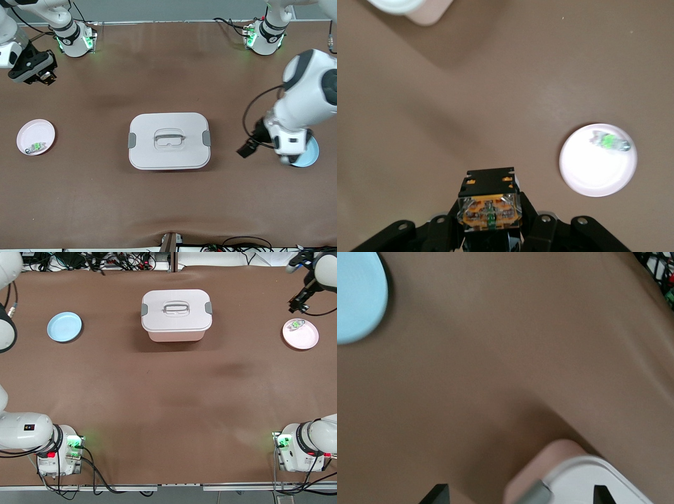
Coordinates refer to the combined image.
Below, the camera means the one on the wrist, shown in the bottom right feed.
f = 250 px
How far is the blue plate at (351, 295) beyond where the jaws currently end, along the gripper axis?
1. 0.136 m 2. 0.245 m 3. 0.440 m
2
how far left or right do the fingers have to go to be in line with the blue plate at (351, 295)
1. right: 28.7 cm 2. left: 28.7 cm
2
